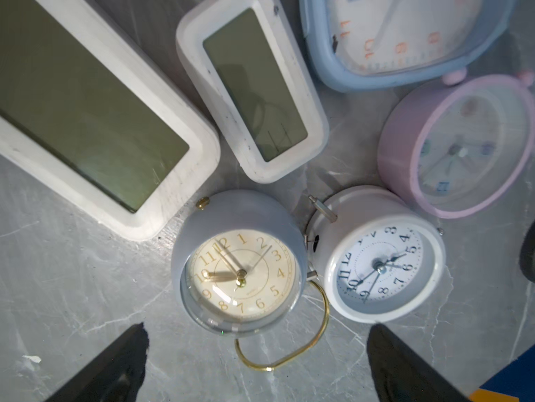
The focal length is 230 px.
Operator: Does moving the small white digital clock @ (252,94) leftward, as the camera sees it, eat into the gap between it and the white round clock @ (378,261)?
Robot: no
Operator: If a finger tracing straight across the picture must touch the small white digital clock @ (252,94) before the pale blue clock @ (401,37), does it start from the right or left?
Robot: left
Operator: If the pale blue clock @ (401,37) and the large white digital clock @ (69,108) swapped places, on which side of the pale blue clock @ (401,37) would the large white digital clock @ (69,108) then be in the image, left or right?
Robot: right
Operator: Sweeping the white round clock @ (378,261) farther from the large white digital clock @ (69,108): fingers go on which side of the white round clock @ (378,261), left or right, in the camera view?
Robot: left
